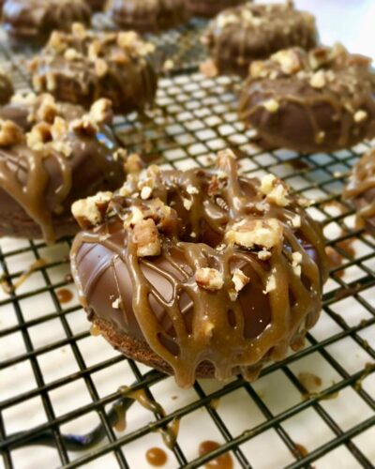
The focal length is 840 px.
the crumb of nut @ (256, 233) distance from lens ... 10.1 inches
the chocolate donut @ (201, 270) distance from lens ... 9.8 inches
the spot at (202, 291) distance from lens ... 9.7 inches
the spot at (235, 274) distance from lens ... 9.8 inches
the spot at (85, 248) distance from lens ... 10.6 inches
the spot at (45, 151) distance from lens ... 12.3 inches
